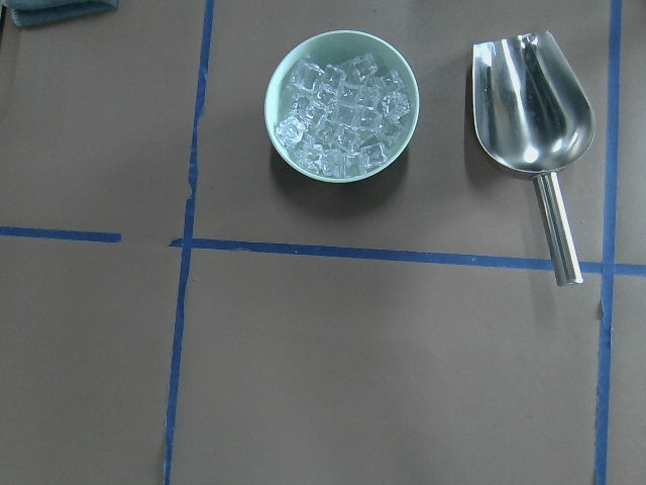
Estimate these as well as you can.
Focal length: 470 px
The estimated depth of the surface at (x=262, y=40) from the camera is 0.482 m.
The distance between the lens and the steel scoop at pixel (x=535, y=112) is 0.418 m.
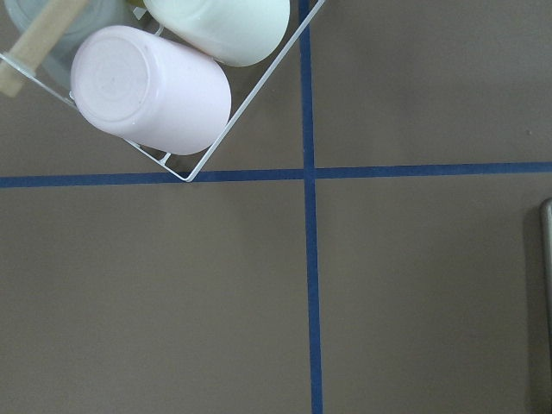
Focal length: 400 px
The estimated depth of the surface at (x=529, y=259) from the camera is 0.367 m.
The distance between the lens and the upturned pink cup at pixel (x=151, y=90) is 0.208 m.
